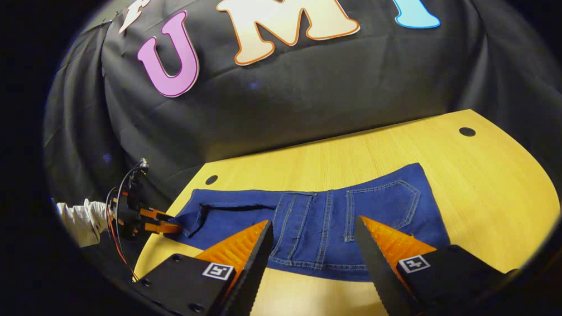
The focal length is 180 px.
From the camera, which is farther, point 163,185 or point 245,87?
point 163,185

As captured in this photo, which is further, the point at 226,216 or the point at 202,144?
the point at 202,144

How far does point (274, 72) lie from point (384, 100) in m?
0.35

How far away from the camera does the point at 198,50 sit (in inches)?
16.89

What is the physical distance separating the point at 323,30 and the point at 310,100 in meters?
0.24

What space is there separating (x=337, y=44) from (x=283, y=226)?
0.52m

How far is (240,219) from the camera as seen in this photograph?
0.38 meters

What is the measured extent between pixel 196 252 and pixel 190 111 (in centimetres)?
51.3

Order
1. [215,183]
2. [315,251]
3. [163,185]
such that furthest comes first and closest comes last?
[163,185]
[215,183]
[315,251]

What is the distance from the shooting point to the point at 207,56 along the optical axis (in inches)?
17.37

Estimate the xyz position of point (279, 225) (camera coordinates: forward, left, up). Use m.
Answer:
(0.321, 0.007, -0.148)

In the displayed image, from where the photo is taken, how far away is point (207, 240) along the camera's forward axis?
0.35m

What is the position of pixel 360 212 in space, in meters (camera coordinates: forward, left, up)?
(0.265, -0.128, -0.105)

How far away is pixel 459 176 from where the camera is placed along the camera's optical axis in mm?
236

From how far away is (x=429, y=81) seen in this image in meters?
0.38

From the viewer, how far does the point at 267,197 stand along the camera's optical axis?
409 mm

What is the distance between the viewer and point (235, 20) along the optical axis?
36.5cm

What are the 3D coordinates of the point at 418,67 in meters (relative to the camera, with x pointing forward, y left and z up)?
(0.360, -0.411, 0.317)

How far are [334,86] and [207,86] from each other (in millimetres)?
403

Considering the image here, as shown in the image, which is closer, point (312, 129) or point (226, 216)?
point (226, 216)

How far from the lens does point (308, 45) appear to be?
39.5 cm

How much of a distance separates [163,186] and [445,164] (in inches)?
45.92

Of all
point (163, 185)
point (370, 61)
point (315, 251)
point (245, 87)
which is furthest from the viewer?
point (163, 185)
